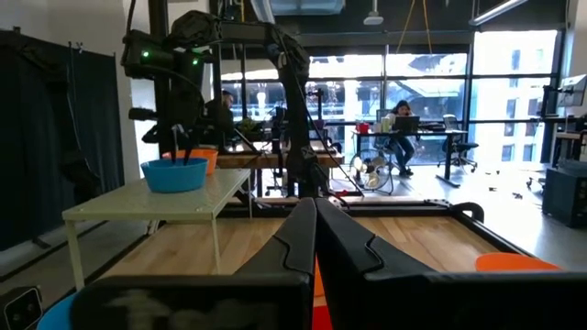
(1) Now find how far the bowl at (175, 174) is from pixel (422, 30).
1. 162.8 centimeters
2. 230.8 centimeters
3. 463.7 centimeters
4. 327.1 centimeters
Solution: 3.
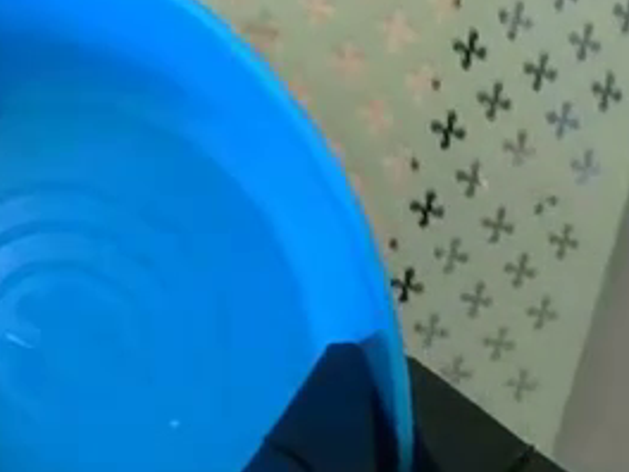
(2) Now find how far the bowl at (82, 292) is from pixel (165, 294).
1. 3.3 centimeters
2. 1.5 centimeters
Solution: 2.
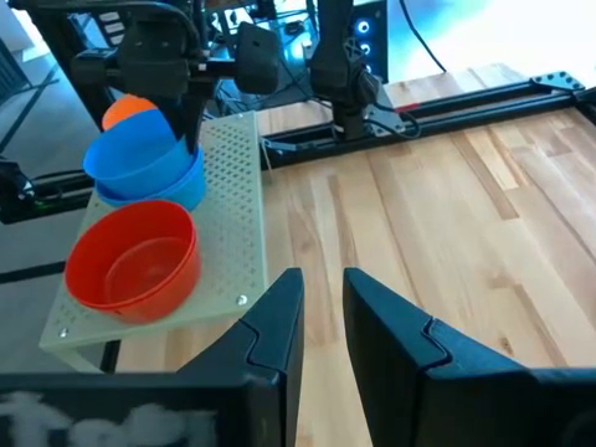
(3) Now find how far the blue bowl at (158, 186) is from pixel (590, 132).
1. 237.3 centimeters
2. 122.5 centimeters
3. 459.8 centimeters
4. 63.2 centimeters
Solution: 4.
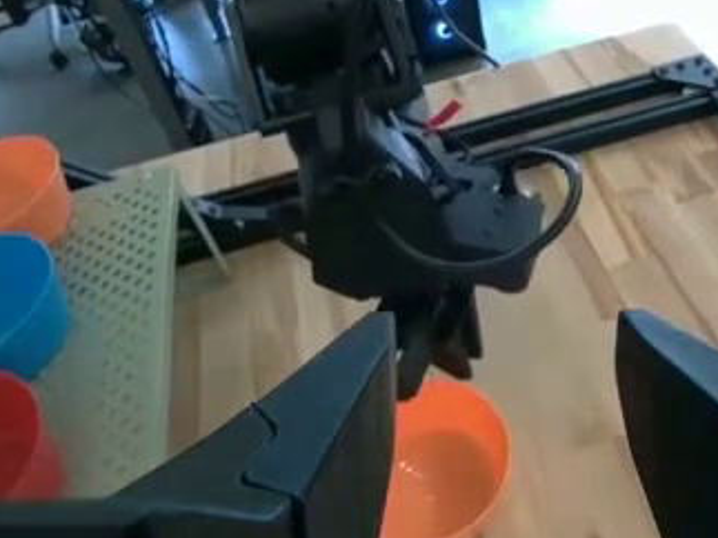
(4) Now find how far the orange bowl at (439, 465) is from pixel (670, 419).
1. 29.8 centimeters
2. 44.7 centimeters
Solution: 2.
